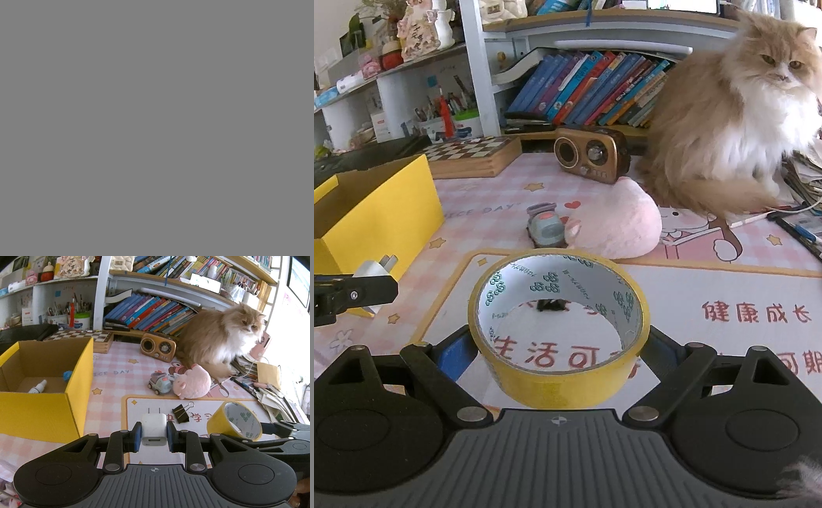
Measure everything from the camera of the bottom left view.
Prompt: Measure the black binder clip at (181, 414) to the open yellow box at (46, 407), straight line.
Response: 26.0 centimeters

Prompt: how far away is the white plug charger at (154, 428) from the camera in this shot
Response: 12.5 centimeters

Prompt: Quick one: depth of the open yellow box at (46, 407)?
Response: 15.0 centimeters

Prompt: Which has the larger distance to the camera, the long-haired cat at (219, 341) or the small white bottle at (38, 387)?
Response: The long-haired cat

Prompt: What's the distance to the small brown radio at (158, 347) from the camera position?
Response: 51.0 centimeters

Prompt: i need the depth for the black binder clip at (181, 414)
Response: 31.3 centimeters

